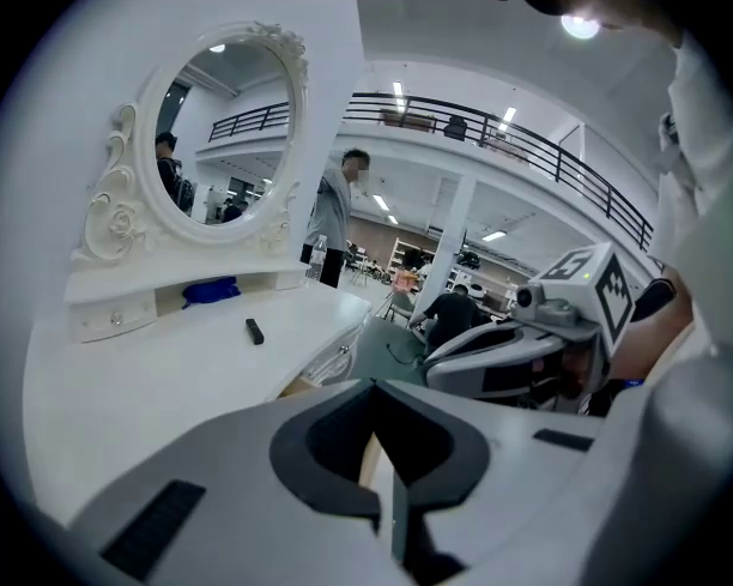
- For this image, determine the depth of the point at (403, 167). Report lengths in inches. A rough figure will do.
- Approximately 106 inches.
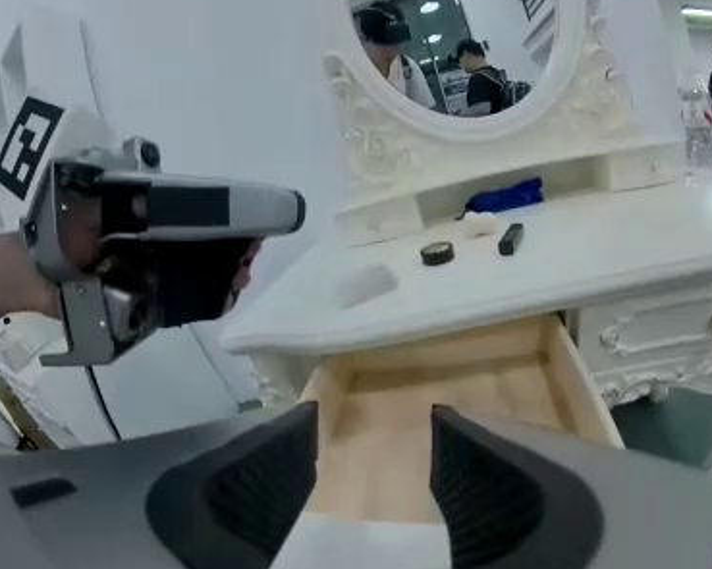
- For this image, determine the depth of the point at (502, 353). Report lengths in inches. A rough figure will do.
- Approximately 15 inches.
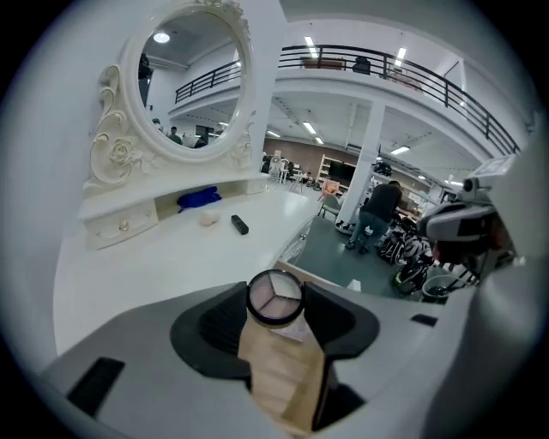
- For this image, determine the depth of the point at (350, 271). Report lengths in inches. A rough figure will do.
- Approximately 54 inches.
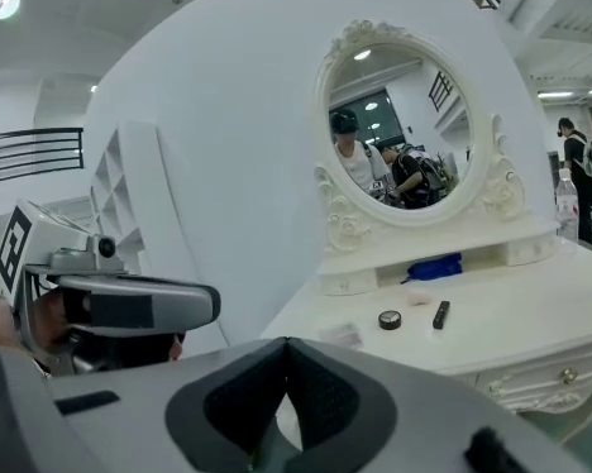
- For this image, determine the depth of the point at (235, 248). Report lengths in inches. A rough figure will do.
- Approximately 36 inches.
